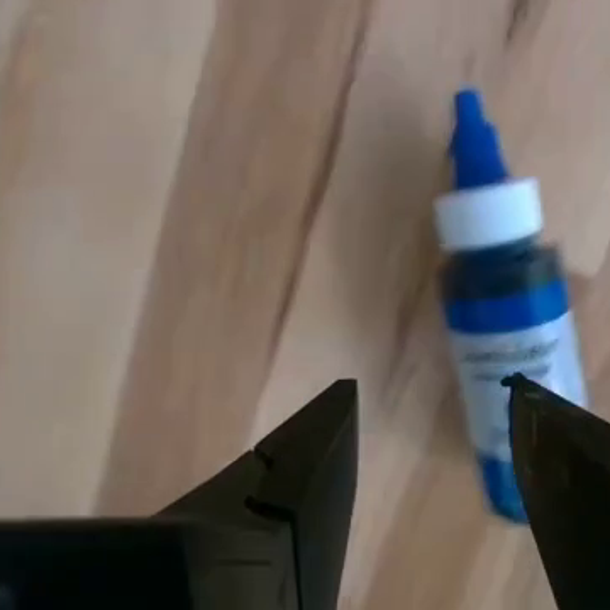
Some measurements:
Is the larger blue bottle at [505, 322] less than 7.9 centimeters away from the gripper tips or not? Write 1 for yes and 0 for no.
1
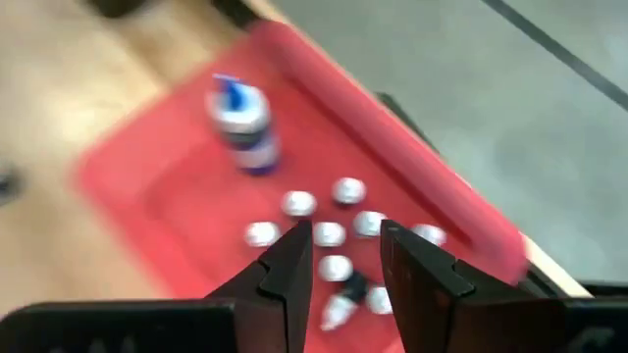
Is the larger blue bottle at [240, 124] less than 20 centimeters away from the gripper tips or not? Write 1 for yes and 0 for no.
1
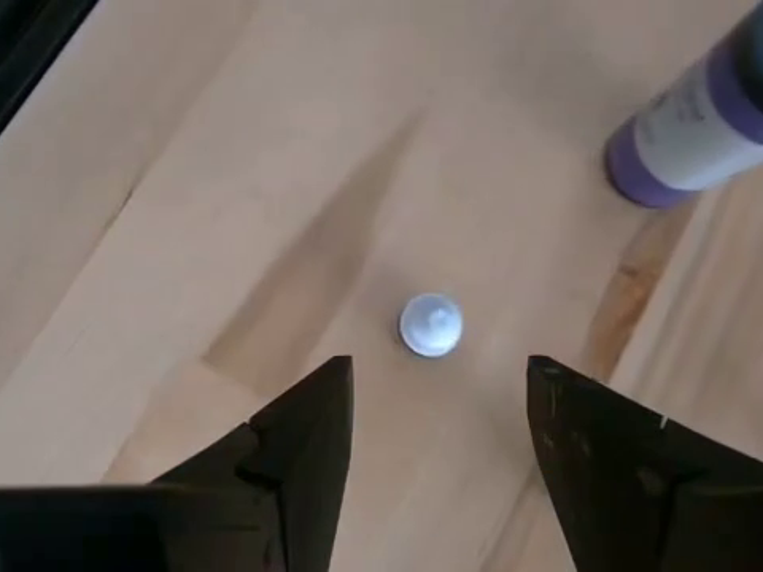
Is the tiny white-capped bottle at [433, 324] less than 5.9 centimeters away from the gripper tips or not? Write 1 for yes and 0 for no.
1
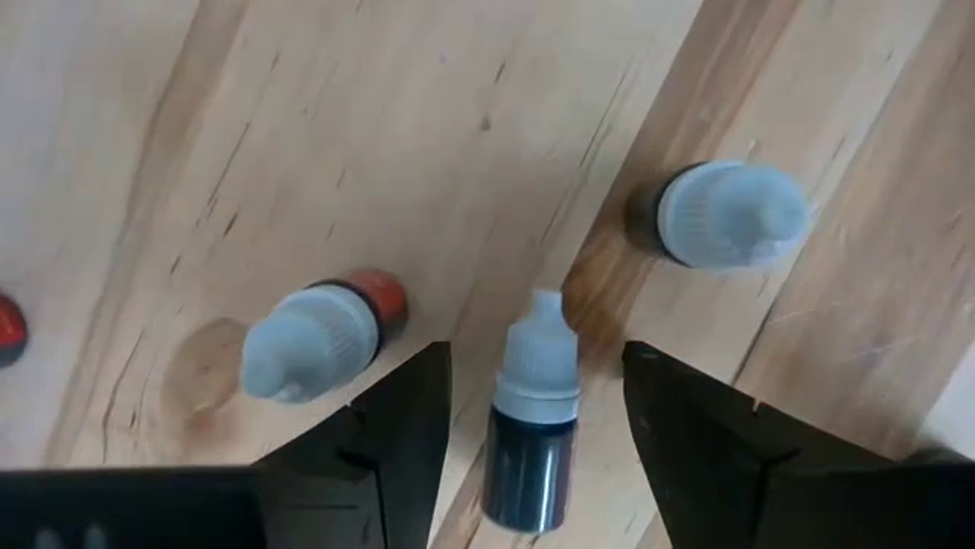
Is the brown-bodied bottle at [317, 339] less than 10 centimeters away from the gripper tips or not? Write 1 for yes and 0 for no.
1
